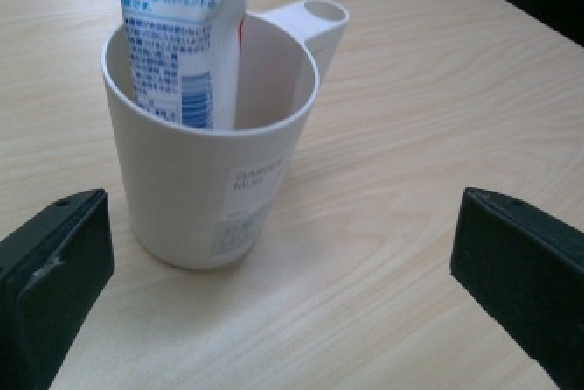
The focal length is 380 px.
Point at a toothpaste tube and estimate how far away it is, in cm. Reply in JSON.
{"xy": [184, 6], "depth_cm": 11.2}
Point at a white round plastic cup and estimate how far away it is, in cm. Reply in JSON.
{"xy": [201, 175], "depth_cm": 12.1}
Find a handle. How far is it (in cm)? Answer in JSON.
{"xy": [313, 18], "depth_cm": 16.1}
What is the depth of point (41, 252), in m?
0.066
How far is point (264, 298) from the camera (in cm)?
18.2
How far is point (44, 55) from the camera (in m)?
0.263
